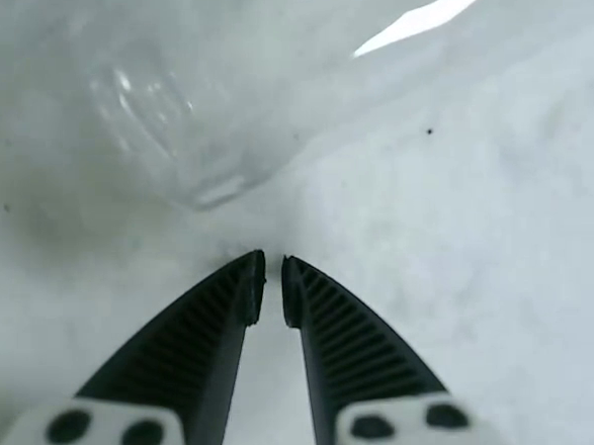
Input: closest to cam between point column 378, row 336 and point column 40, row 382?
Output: point column 378, row 336
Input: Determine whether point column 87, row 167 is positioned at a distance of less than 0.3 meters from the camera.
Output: yes
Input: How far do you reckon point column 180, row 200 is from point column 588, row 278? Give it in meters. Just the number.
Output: 0.128
